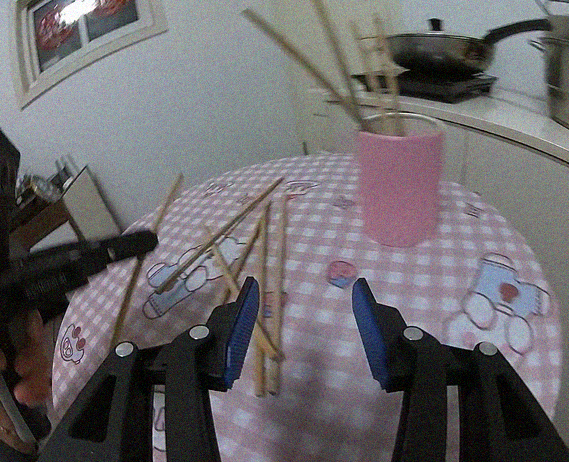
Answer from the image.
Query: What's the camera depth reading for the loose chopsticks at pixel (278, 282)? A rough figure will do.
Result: 23 centimeters
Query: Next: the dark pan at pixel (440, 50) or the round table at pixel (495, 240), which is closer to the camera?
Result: the round table
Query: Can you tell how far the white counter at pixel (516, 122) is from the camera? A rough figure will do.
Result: 27 centimeters
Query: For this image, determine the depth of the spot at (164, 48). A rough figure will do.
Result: 111 centimeters
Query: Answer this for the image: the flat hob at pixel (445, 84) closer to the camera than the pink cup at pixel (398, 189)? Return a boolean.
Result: false
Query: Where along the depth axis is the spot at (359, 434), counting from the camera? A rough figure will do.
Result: 12 centimeters
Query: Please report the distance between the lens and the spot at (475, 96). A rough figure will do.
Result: 42 centimeters
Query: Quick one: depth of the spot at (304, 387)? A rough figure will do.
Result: 15 centimeters
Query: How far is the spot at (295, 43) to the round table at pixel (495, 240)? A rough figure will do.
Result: 153 centimeters
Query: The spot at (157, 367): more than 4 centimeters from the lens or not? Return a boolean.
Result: true
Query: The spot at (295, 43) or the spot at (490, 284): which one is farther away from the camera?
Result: the spot at (295, 43)
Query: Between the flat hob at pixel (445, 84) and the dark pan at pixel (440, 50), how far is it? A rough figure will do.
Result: 10 centimeters
